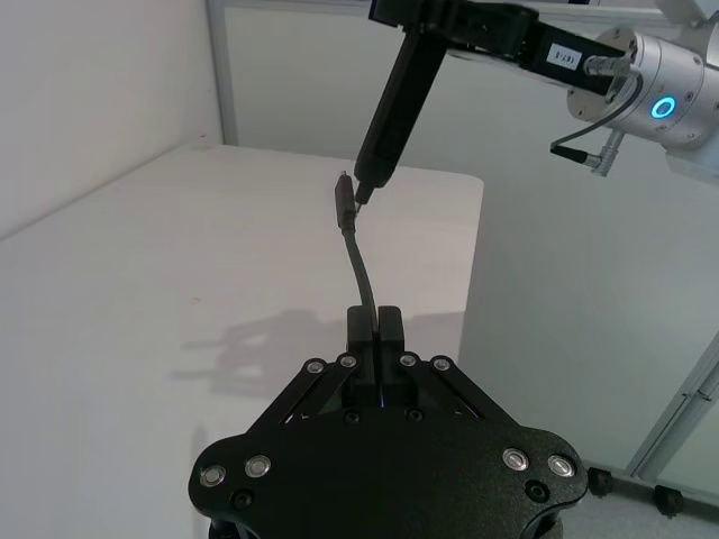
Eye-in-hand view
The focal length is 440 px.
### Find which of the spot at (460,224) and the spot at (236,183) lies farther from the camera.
The spot at (236,183).

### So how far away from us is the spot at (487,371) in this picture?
Around 103.8 cm.

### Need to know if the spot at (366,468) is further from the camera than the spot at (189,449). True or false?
False.

